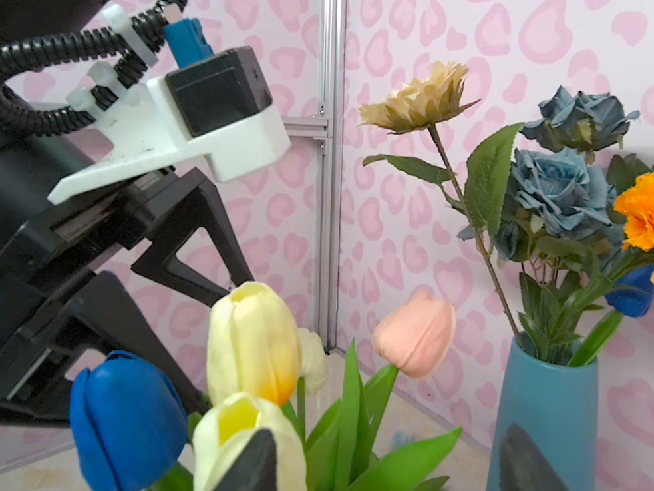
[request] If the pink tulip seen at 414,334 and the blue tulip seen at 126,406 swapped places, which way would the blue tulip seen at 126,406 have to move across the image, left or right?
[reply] right
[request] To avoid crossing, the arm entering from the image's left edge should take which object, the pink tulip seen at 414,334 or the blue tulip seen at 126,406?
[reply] the blue tulip
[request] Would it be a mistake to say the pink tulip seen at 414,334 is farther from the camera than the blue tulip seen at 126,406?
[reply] no
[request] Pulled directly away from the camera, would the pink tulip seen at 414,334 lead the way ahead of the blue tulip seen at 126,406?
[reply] yes
